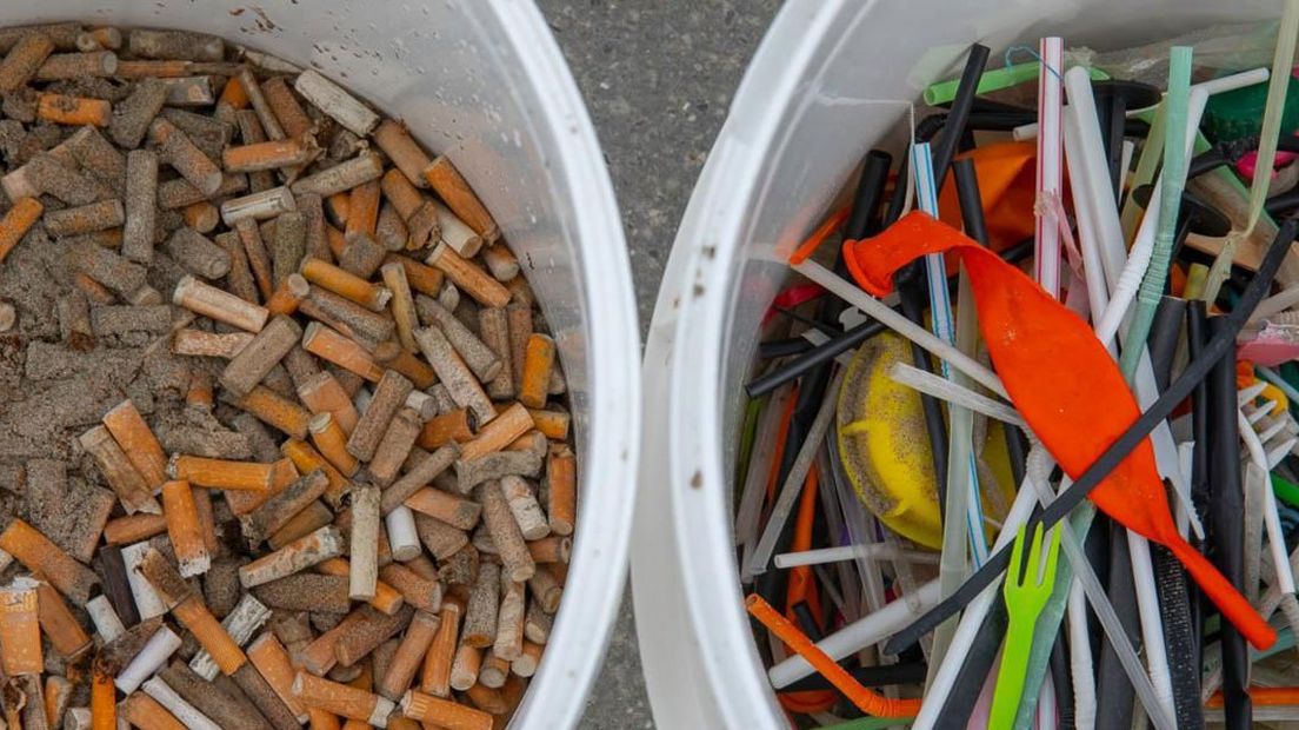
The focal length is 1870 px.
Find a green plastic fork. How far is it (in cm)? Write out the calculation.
Location: (1023, 621)
Edge pixels: (999, 728), (1040, 525)
Size in pixels = sqrt((1040 - 999)^2 + (728 - 525)^2) = 207 px
True size: about 4.2 cm
Depth = focal length * true size / size in pixels = 1870 * 4.2 / 207 = 37.9 cm
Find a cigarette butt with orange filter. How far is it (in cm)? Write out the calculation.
Location: (191, 611)
Edge pixels: (145, 553), (238, 668)
Size in pixels = sqrt((238 - 145)^2 + (668 - 553)^2) = 148 px
True size: about 3.4 cm
Depth = focal length * true size / size in pixels = 1870 * 3.4 / 148 = 43.0 cm
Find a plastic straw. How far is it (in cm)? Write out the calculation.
Location: (1166, 204)
Edge pixels: (1131, 376), (1187, 48)
Size in pixels = sqrt((1187 - 1131)^2 + (376 - 48)^2) = 333 px
True size: about 7.0 cm
Depth = focal length * true size / size in pixels = 1870 * 7.0 / 333 = 39.3 cm
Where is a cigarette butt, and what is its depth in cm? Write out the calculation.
Location: (364, 542)
Edge pixels: (362, 599), (366, 485)
Size in pixels = sqrt((366 - 362)^2 + (599 - 485)^2) = 114 px
True size: about 2.7 cm
Depth = focal length * true size / size in pixels = 1870 * 2.7 / 114 = 44.3 cm
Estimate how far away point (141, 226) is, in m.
0.442
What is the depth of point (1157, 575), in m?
0.386
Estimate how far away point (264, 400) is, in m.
0.442
